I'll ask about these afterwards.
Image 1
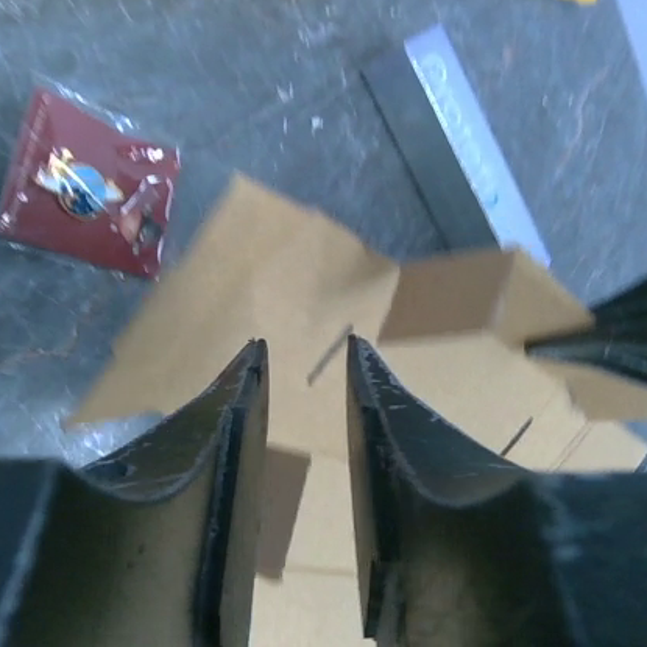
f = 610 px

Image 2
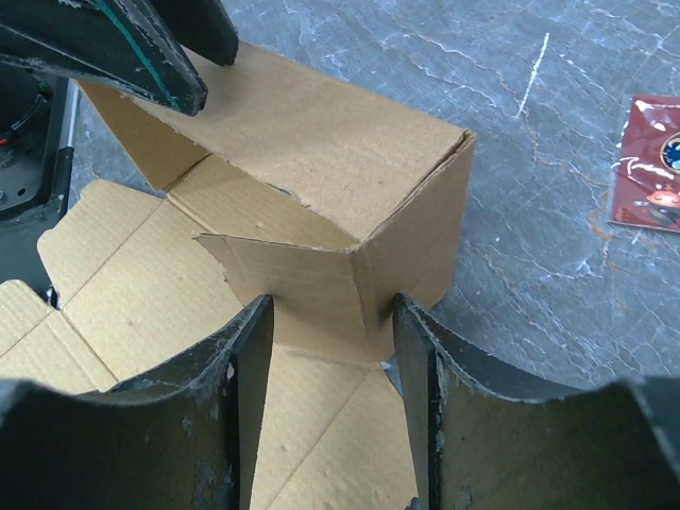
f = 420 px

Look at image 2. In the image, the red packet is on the right.
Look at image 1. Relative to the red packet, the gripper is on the right.
